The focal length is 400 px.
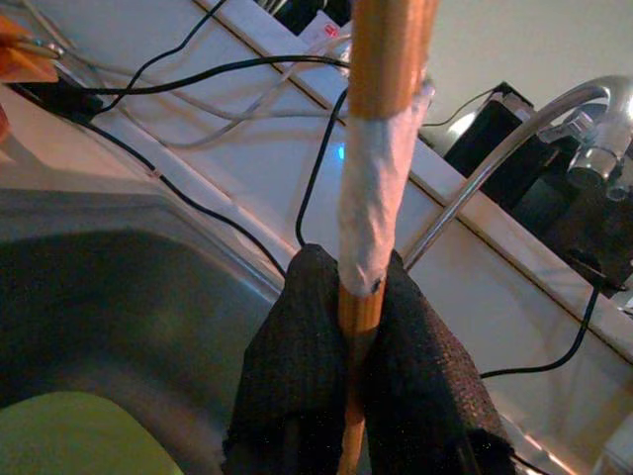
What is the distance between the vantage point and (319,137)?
473mm

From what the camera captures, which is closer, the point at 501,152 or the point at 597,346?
the point at 501,152

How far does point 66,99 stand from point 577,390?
71.9 centimetres

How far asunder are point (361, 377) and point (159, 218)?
1.146 feet

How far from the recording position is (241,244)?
48.2 cm

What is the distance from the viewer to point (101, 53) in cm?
46.8

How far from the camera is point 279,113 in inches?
18.55

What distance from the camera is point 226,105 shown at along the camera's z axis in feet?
1.54

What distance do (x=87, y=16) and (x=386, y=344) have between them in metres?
0.56

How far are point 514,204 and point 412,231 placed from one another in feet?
0.55

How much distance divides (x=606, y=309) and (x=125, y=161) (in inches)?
23.71

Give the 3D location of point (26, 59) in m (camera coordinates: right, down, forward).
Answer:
(-0.158, -0.094, 0.213)

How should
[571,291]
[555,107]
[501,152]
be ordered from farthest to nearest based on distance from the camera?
[571,291] > [501,152] > [555,107]

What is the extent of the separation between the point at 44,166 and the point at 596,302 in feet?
1.96

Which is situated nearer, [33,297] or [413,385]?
[413,385]

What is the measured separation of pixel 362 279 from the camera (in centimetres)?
6.2

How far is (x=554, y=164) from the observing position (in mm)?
535

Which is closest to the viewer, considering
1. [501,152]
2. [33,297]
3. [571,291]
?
[33,297]

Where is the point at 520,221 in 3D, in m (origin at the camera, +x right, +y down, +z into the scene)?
(0.280, -0.015, 0.542)

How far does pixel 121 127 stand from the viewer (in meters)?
0.48

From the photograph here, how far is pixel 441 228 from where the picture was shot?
0.45 m

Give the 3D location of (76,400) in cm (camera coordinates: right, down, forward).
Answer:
(-19.9, 13.9, 32.4)
